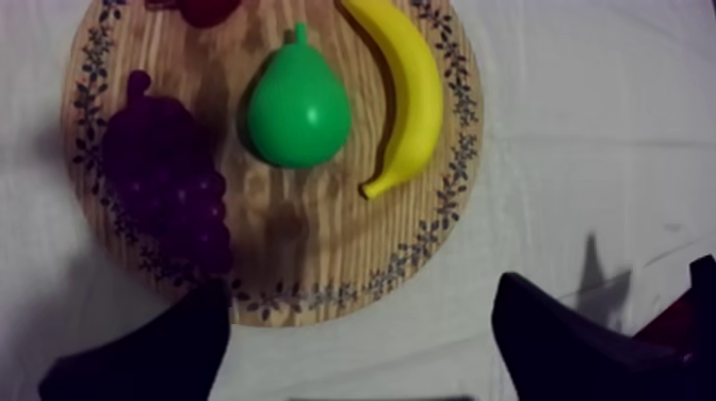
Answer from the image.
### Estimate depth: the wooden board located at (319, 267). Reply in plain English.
30.0 cm.

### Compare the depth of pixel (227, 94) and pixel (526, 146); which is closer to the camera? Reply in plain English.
Pixel (227, 94) is nearer.

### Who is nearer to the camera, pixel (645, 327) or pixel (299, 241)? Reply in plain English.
It looks like pixel (299, 241) is nearer.

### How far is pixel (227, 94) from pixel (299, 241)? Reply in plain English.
roughly 11.8 cm

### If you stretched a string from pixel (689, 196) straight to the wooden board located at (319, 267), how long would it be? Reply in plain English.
roughly 64.0 cm

